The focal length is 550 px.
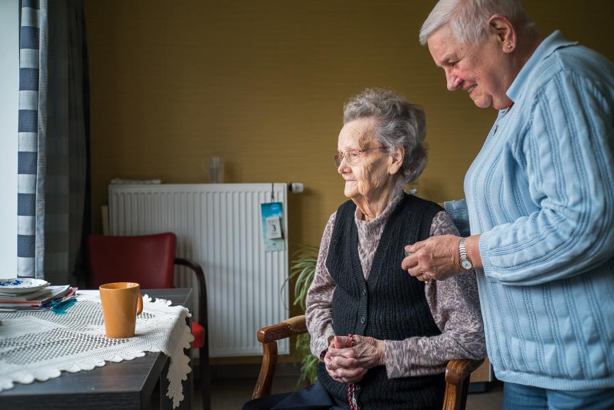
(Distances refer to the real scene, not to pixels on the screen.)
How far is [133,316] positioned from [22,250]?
1407 mm

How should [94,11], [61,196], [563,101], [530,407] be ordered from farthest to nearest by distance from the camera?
[94,11] → [61,196] → [530,407] → [563,101]

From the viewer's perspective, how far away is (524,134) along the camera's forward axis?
105 centimetres

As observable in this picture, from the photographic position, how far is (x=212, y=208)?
3.17 metres

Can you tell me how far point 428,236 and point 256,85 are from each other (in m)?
2.12

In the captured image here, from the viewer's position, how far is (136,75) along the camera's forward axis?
3.31m

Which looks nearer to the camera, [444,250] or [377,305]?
[444,250]

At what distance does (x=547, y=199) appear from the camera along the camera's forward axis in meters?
1.01

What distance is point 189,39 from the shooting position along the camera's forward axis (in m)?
3.33

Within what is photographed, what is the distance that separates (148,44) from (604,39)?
2.95m

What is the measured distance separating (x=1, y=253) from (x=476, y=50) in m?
2.30

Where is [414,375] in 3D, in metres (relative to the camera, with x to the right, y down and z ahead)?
(0.29, 0.46, 1.48)

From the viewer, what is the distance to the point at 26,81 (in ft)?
7.63

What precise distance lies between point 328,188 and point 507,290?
7.71 ft

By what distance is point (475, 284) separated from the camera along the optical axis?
148 centimetres

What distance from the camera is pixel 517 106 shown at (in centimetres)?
108

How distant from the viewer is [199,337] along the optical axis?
250cm

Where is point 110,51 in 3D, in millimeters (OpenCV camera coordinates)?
(-1181, -922, 3281)

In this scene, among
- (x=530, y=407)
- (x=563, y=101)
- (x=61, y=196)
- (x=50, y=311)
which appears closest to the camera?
(x=563, y=101)

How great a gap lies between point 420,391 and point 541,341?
521 mm

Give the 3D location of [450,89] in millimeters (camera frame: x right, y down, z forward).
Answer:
(352, -285, 1342)

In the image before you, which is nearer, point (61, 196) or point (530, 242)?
point (530, 242)

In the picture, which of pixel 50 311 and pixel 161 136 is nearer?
pixel 50 311
